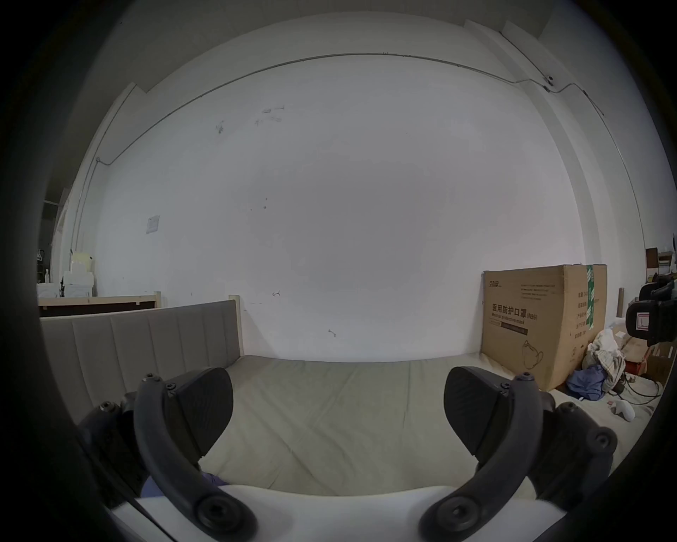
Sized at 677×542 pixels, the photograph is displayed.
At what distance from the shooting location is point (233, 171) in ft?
4.056

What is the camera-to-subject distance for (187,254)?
1.242m

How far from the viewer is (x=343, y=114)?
1167 millimetres

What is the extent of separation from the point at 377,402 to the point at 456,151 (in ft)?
5.042

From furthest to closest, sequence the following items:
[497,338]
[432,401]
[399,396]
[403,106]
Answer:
[403,106], [497,338], [399,396], [432,401]

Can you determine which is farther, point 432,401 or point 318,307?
point 318,307

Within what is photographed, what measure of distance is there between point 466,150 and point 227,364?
2.068 meters

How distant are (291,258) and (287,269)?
6.9cm

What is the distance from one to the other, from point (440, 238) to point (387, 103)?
1.113 metres

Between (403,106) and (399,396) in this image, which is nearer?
(399,396)

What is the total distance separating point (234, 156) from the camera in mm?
1245

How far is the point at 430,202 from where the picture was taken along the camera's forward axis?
107.5 centimetres

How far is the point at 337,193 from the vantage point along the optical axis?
113.8cm

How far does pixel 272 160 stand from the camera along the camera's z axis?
47.34 inches

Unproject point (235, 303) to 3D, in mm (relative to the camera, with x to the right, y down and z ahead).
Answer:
(-639, 194, 1118)

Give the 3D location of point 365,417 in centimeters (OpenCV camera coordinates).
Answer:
(8.8, 48.2, 54.6)

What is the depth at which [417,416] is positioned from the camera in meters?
0.513

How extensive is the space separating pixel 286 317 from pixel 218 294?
20.47 inches

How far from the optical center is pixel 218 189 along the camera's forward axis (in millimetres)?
1242

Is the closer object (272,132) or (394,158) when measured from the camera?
(394,158)

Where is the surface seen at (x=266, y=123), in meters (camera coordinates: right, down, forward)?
(-0.579, -1.176, 1.235)

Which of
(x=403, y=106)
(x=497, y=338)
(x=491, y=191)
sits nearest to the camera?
(x=497, y=338)

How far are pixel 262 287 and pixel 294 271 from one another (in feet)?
0.762
